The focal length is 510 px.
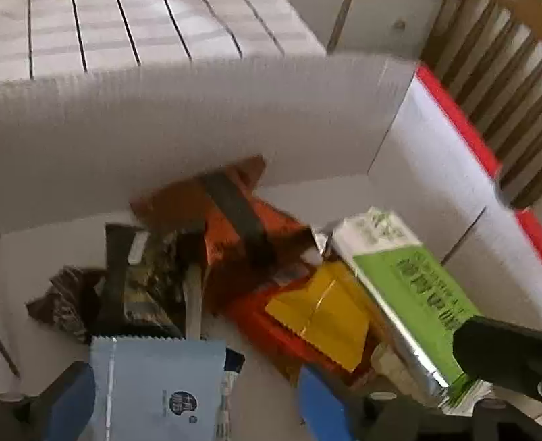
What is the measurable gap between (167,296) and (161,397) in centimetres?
5.3

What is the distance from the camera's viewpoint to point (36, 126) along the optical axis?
23.7cm

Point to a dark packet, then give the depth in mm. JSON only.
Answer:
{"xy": [135, 280], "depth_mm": 230}

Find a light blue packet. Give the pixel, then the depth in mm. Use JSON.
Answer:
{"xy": [163, 429], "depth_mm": 191}

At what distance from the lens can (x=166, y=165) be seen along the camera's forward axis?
300mm

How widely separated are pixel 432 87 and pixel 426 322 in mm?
156

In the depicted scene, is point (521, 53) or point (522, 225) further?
point (521, 53)

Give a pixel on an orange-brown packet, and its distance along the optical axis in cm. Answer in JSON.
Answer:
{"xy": [230, 213], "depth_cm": 26.2}

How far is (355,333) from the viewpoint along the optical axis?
9.65 inches

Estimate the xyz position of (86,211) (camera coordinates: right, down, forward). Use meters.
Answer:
(-0.115, -0.006, 0.303)

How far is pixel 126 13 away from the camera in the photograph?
46.5 centimetres

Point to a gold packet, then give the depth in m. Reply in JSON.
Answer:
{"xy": [318, 315], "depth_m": 0.253}

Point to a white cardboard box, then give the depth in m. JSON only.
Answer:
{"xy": [177, 139], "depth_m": 0.287}

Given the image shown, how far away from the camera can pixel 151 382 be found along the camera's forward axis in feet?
0.661

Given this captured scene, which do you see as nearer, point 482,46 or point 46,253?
point 46,253

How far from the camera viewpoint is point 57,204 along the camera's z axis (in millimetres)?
286

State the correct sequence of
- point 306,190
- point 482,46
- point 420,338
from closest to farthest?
point 420,338 < point 306,190 < point 482,46

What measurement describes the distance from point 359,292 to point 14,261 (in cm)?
20.0

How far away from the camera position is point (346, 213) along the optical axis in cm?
36.1

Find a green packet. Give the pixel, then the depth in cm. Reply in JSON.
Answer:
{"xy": [412, 294], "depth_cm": 23.3}

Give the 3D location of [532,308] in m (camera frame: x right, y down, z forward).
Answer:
(0.146, 0.046, 0.251)

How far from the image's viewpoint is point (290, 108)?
305 millimetres

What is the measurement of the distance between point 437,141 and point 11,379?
27.8cm
